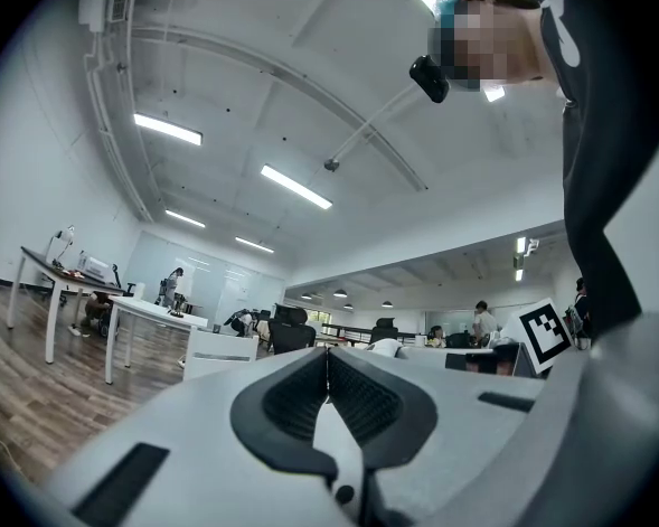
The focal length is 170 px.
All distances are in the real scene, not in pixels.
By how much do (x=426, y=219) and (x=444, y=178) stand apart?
81.3 cm

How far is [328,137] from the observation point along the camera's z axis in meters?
2.303

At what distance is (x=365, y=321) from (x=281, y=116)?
632.9 cm

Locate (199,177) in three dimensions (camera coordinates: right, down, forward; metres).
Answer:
(-3.183, -2.142, 3.276)

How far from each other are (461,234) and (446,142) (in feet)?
4.454

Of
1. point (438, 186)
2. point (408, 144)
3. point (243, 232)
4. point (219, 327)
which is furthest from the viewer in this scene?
point (243, 232)

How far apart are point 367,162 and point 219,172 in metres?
3.207

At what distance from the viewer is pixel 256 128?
2203 mm

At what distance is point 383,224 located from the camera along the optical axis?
3310 millimetres

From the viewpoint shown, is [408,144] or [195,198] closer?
[408,144]

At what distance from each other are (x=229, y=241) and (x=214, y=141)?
11.514ft

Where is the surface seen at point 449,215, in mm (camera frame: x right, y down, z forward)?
(1817, -736, 2213)

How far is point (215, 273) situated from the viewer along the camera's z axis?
16.050ft

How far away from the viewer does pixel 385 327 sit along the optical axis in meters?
2.409

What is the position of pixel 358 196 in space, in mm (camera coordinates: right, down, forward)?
(624, -1442, 3454)

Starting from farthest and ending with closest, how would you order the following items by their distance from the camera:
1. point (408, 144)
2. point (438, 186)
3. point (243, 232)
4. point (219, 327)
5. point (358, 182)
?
1. point (243, 232)
2. point (219, 327)
3. point (358, 182)
4. point (438, 186)
5. point (408, 144)

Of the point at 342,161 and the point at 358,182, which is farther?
the point at 358,182

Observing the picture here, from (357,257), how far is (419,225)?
1474 mm

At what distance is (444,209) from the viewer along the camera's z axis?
2.286 m

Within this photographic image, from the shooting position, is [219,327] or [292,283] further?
[292,283]

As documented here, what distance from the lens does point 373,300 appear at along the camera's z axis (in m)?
6.222

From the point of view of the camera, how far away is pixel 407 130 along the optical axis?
185.7 centimetres

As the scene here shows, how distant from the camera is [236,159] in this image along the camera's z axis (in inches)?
111.98
